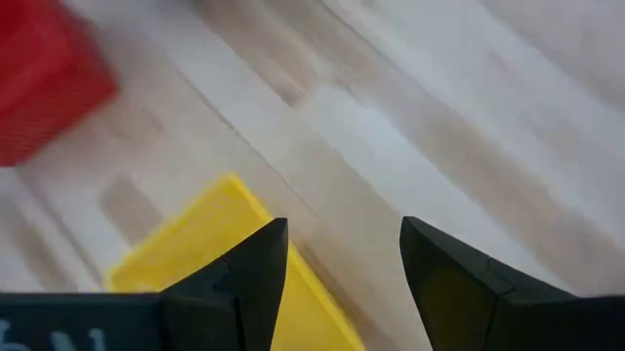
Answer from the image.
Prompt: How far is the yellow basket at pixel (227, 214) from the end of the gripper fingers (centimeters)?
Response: approximately 14.4 centimetres

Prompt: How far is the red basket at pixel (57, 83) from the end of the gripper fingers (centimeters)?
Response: approximately 24.1 centimetres

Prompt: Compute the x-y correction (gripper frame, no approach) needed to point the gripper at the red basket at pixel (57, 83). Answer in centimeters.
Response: left: 19.4 centimetres, then up: 3.9 centimetres

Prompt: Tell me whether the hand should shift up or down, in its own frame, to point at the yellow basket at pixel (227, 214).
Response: down

